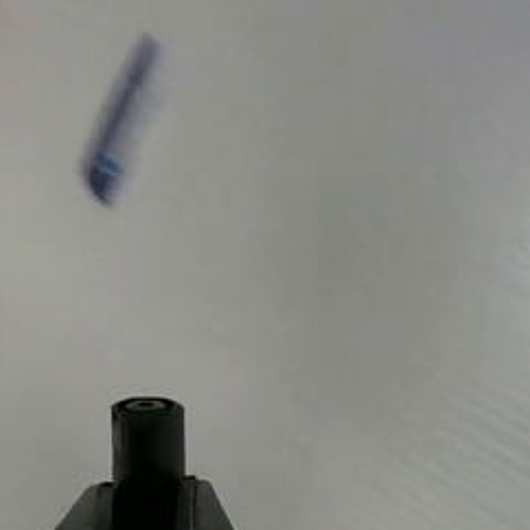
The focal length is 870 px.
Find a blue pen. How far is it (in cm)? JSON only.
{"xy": [106, 158], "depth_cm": 26.0}
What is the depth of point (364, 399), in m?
0.242
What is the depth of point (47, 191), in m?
0.265
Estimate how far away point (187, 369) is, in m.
0.255
